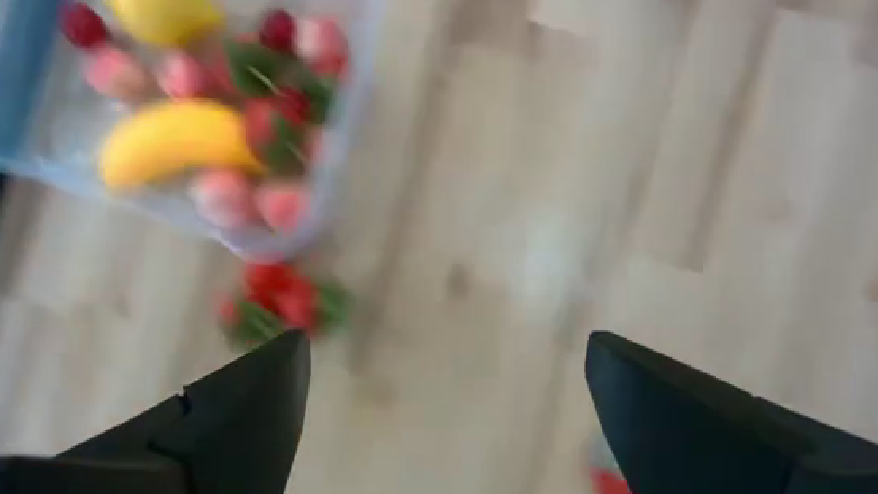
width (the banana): 4 cm
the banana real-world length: 8 cm
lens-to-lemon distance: 26 cm
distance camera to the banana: 27 cm
